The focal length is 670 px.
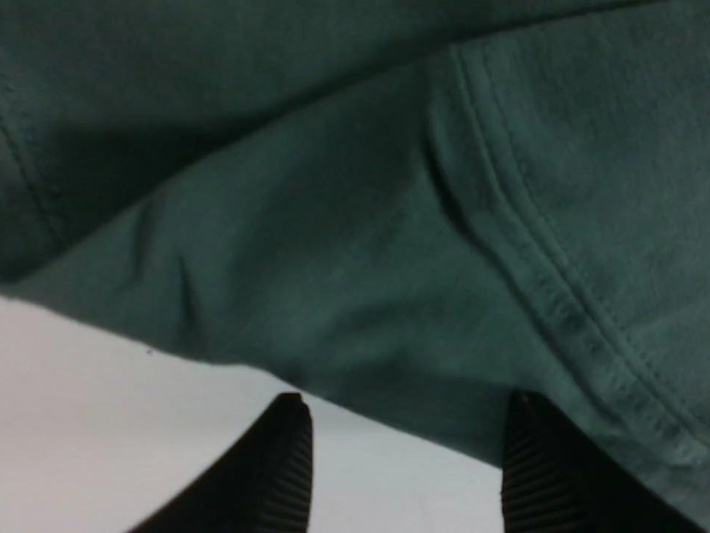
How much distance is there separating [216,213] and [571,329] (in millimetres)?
73

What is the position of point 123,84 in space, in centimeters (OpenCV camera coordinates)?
(-4.2, -3.3, 12.5)

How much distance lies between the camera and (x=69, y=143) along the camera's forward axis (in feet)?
0.42

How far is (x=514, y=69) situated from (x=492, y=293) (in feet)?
0.14

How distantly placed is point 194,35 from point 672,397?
116mm

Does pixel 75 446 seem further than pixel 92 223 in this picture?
Yes

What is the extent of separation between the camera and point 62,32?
0.12 m

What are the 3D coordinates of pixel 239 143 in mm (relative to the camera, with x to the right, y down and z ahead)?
(-22, -23, 127)

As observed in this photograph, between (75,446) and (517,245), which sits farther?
(75,446)

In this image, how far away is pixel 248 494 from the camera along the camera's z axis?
8.2 cm

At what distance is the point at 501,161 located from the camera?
0.12 m

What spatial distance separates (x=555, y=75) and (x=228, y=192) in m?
0.07

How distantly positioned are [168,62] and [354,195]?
0.133ft

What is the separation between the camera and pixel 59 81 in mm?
125

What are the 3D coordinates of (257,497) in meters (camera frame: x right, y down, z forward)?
(-0.012, 0.028, 0.082)

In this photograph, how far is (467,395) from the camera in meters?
0.14

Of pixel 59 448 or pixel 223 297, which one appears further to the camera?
pixel 59 448

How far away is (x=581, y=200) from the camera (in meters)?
0.12

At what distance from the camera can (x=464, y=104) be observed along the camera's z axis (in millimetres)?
120

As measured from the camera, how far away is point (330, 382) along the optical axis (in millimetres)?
141

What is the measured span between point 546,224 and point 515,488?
4.9cm
